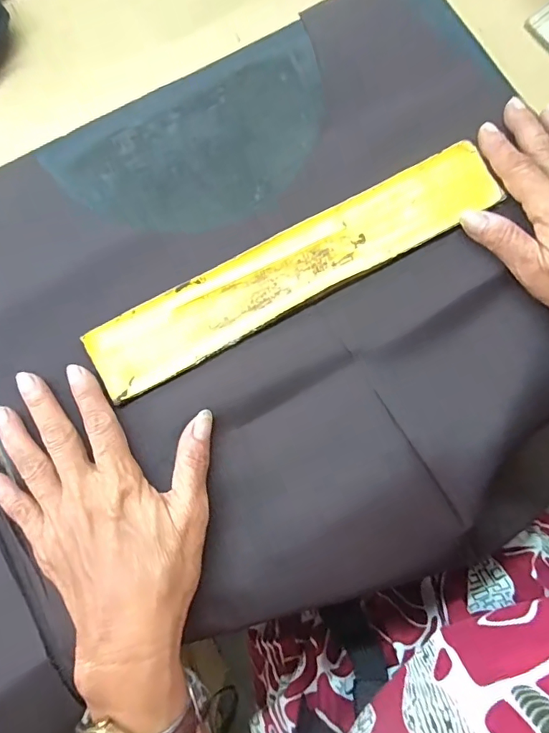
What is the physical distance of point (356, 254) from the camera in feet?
0.926

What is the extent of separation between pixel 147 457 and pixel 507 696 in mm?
198

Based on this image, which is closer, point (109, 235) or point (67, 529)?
point (67, 529)

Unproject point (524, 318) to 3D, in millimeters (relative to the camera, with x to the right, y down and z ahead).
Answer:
(150, -29, 275)

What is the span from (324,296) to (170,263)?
99 mm

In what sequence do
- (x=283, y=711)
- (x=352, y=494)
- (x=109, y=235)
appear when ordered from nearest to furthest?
(x=352, y=494), (x=109, y=235), (x=283, y=711)

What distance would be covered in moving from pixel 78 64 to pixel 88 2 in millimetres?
47

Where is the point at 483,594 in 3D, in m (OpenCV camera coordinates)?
(0.150, 0.163, 0.329)

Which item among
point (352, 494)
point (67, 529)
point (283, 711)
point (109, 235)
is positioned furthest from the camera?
point (283, 711)

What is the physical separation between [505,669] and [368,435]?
0.399ft

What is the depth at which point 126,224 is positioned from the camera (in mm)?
290

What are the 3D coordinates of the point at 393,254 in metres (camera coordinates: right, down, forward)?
(0.073, -0.068, 0.282)

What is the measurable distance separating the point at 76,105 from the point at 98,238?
0.433 feet

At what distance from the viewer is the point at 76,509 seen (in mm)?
234

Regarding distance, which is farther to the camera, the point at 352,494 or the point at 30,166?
the point at 30,166

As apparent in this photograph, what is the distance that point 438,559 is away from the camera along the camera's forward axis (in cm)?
26.4

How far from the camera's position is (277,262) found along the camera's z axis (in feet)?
0.928

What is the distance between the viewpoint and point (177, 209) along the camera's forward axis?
11.57 inches

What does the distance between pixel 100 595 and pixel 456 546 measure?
19.5 cm

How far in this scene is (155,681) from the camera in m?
0.206

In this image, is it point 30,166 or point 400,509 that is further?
point 30,166

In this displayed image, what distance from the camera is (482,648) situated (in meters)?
0.210

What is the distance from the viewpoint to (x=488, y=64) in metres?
0.307
